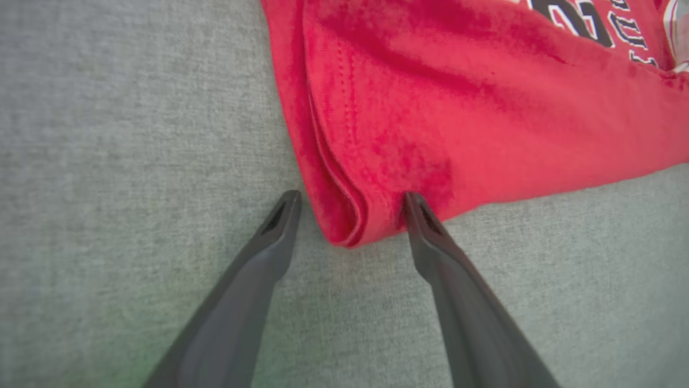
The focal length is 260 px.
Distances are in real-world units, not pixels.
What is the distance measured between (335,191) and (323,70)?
0.144 ft

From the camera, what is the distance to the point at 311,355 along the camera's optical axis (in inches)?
3.51

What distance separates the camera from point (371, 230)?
91 millimetres

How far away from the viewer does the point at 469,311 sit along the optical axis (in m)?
0.060

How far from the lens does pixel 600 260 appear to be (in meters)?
0.150

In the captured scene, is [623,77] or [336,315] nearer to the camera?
[336,315]

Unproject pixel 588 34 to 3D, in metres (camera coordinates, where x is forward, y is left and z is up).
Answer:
(0.159, -0.156, 0.096)

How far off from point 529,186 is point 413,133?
0.219ft

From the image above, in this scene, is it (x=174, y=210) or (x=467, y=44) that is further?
(x=467, y=44)

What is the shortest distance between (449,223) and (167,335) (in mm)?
108

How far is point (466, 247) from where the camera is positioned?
0.114m

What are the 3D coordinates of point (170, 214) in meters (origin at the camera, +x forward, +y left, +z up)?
(0.077, 0.052, -0.009)

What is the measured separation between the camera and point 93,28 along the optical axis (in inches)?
2.90

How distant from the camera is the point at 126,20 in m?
0.077

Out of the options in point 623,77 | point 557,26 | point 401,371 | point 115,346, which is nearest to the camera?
point 115,346

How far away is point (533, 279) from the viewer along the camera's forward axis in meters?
0.128

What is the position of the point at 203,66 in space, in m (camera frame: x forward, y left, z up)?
(0.083, 0.045, 0.038)

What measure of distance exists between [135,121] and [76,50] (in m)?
0.026

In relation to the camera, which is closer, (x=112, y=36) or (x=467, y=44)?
(x=112, y=36)

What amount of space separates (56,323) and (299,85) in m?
0.099

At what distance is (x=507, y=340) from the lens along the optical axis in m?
0.053

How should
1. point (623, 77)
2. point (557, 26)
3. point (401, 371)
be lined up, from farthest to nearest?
point (623, 77) > point (557, 26) > point (401, 371)

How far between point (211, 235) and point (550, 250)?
0.520ft
